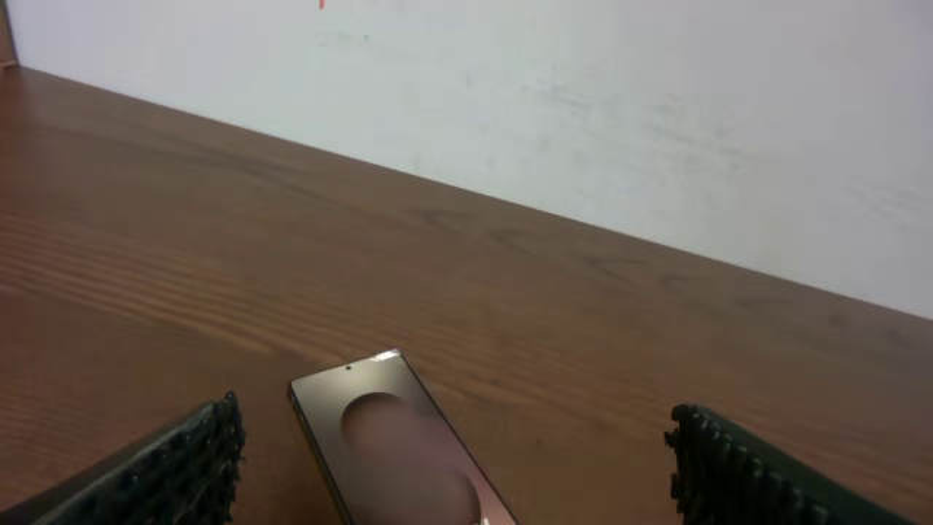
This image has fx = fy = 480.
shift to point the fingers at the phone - left 0.036 meters and down 0.143 meters
